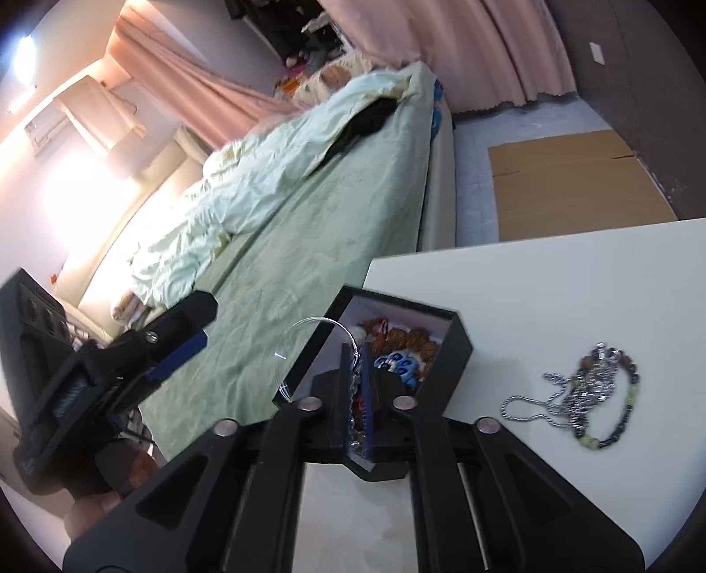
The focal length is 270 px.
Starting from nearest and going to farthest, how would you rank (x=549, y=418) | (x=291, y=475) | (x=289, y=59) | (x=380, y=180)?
(x=291, y=475)
(x=549, y=418)
(x=380, y=180)
(x=289, y=59)

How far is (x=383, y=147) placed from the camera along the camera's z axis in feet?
1.788

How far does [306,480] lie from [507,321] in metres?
0.225

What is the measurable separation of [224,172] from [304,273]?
1219 millimetres

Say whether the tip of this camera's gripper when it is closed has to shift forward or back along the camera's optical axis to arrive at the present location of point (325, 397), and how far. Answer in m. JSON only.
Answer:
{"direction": "back", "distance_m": 0.042}

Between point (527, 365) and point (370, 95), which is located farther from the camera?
point (370, 95)

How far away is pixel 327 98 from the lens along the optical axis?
145.8 centimetres

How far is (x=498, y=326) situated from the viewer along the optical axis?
195 mm

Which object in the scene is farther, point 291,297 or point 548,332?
point 291,297

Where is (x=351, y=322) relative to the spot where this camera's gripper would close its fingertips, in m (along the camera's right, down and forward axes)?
(-0.002, -0.001, 0.111)

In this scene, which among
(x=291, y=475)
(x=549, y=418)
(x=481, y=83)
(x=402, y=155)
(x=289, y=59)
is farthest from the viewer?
(x=289, y=59)

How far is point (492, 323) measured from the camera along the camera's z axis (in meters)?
0.200

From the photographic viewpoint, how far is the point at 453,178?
87.2 centimetres

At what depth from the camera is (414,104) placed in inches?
26.78

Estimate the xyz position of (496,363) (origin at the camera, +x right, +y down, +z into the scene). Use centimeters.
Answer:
(10.9, 6.2, 18.0)

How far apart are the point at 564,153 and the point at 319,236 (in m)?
1.076

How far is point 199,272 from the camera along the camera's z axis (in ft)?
2.517

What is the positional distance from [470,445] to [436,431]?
1.2 cm

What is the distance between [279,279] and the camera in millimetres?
436

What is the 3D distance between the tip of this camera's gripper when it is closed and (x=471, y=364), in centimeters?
11.4

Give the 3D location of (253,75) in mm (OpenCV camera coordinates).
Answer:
(-813, -1700, 1626)

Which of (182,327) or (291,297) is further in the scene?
(291,297)

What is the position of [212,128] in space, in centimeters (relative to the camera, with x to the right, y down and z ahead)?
(-117.7, -129.0, 178.5)

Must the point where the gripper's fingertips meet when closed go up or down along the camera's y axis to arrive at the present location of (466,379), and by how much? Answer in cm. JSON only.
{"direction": "down", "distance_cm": 3.8}

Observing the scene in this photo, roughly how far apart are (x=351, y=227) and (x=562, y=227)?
698mm

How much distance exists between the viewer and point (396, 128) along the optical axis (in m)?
0.582

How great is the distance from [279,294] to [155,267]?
0.995m
